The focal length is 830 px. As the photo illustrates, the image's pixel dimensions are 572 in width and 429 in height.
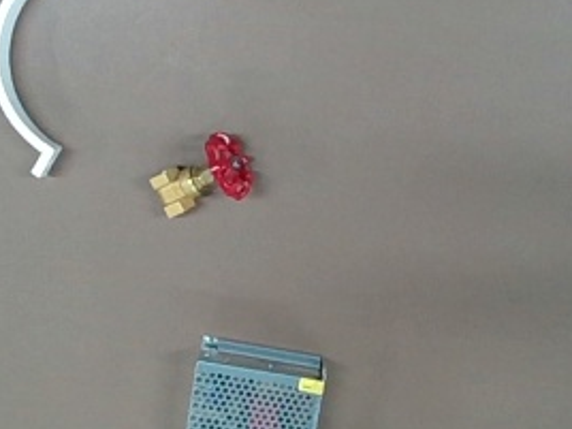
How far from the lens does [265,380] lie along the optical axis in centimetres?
63.5

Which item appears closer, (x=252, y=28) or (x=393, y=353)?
(x=252, y=28)

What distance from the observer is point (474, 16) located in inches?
24.15

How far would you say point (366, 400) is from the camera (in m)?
0.67

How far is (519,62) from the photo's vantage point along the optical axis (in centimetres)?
62.0

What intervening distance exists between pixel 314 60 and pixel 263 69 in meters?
0.04

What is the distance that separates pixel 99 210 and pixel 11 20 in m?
0.16

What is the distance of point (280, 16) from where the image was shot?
61.6 centimetres

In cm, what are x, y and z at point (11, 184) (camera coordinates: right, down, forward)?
(-21.5, -2.4, 64.6)

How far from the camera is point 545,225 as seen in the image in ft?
2.11

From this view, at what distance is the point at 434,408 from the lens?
674 millimetres

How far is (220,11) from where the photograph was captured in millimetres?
616

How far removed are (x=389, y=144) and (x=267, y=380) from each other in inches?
7.99

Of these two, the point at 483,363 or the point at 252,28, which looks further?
the point at 483,363

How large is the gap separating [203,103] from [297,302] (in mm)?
172

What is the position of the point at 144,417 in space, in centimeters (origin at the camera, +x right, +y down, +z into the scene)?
(-11.6, 16.6, 68.1)

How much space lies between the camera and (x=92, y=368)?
0.67 m

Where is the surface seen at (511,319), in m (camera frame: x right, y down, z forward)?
(0.178, 0.082, 0.659)

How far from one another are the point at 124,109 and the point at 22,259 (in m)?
0.15

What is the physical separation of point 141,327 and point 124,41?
8.90 inches
